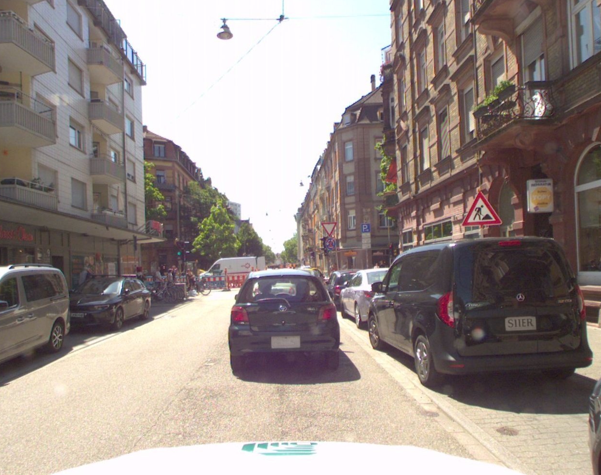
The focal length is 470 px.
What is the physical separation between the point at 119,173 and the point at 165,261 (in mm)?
50344

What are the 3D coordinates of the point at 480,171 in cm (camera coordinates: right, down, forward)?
(563, -201, 1528)

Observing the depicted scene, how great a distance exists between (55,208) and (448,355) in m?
16.1

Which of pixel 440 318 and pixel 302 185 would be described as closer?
pixel 440 318

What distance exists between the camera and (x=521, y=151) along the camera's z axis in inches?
461

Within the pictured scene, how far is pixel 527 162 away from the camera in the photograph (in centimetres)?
1260

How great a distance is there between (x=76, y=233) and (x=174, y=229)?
3820 cm

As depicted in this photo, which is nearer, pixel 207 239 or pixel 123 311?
pixel 123 311

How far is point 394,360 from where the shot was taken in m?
7.44

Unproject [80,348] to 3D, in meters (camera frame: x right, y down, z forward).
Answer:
(-4.80, 2.40, 9.77)

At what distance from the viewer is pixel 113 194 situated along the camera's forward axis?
26.3 m

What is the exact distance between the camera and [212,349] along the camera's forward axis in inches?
350

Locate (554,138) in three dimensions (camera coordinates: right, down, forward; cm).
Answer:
(582, -223, 1134)

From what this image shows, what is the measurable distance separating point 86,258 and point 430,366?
21.0 metres

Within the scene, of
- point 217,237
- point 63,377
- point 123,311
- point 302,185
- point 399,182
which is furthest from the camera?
point 217,237

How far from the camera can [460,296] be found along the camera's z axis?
5.73 m

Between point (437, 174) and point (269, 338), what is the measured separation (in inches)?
590

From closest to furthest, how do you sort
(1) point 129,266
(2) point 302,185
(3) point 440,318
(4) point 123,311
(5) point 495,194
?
(3) point 440,318
(4) point 123,311
(5) point 495,194
(1) point 129,266
(2) point 302,185

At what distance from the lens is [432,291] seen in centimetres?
585

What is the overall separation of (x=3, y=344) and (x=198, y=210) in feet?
191

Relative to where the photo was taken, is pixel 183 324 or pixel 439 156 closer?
pixel 183 324

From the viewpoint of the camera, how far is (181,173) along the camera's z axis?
65226mm

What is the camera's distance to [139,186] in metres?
31.2
